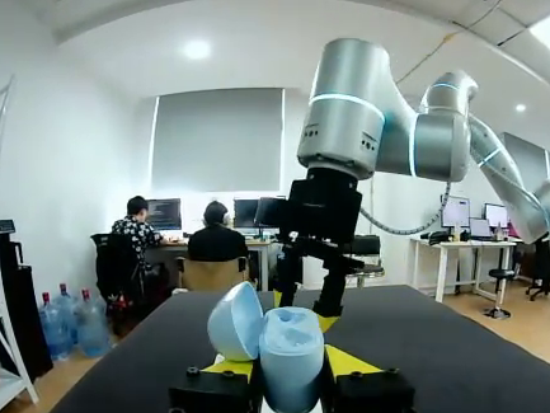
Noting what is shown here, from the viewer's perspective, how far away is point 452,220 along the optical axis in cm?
245.2

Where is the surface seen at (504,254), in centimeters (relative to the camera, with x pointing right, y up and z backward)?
(273.6, -45.6, -228.4)

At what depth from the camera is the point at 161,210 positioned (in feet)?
8.890

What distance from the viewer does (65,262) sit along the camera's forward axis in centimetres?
174.6

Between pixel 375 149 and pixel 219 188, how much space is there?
2.739m

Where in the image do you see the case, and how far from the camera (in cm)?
(290, 365), 8.8 cm

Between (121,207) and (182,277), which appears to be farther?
(121,207)

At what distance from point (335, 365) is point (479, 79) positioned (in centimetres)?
326.8

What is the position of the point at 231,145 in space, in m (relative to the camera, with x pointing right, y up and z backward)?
(-0.489, 0.698, -2.964)

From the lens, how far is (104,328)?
4.864ft

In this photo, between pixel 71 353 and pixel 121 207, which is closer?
pixel 71 353

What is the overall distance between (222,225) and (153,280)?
0.804 meters

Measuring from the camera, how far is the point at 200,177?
9.612 feet

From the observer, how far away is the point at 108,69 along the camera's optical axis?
2.090 meters

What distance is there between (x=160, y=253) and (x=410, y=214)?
2665 millimetres

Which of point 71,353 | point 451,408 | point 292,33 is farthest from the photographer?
point 292,33

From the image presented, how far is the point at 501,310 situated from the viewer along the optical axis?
177.5 centimetres

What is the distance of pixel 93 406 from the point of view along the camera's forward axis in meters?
0.190
